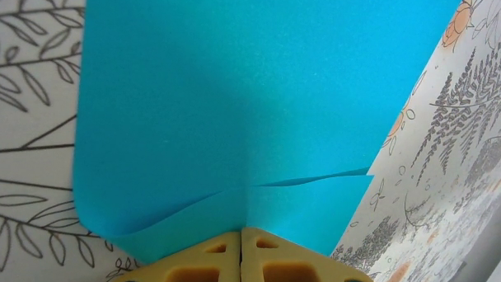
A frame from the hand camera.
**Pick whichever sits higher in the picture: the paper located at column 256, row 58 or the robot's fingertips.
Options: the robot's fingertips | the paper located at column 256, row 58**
the paper located at column 256, row 58

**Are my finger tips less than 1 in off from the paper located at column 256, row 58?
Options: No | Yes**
No

